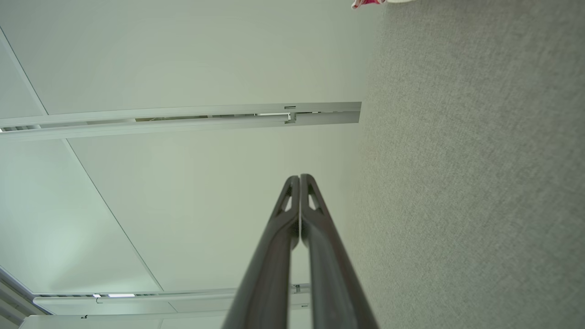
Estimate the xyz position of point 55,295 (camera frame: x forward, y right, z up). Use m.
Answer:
(1.289, -1.463, -0.812)

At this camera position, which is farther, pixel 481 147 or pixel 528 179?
pixel 481 147

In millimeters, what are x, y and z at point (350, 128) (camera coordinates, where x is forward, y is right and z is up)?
(768, 198, 120)

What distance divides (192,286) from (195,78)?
1175 mm

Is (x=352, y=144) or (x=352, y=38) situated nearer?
(x=352, y=38)

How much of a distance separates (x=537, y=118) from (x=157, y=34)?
2.455 ft

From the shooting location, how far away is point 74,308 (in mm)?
1375

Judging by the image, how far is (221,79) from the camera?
65.3 centimetres

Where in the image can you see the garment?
(365, 0)

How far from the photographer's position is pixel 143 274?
118.3cm

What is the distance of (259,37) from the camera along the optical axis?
59.4cm

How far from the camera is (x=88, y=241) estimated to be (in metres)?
1.017

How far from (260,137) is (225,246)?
2.039 ft

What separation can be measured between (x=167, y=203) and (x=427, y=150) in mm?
977

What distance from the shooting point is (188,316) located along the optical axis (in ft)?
4.682

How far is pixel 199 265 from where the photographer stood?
3.809ft

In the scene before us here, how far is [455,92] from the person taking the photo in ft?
0.544

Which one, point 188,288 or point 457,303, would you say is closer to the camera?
point 457,303
